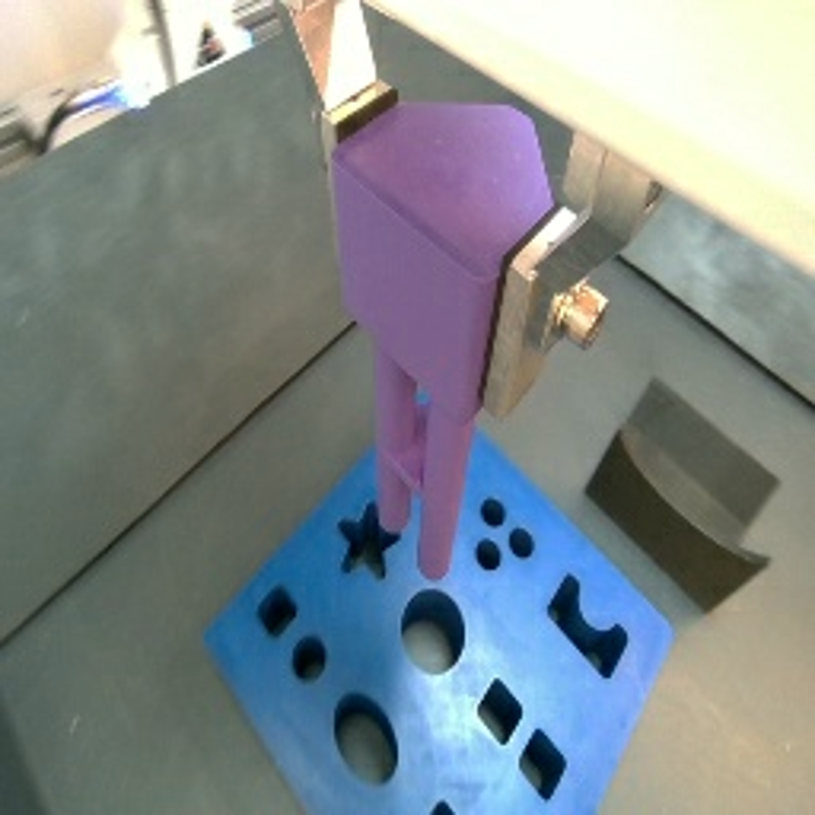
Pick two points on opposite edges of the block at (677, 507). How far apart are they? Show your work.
Real span: about 12.0 cm
Opposite edges: (641, 549), (733, 443)
Span in pixels = sqrt((733 - 641)^2 + (549 - 443)^2) = 140 px
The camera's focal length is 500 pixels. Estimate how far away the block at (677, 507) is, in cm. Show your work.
Depth = focal length * real span / span in pixels = 500 * 12.0 / 140 = 42.9 cm
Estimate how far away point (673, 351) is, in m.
0.527
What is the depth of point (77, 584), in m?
0.386
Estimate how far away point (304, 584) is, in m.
0.345
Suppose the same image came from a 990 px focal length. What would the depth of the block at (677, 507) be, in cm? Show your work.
Depth = focal length * real span / span in pixels = 990 * 12.0 / 140 = 84.9 cm
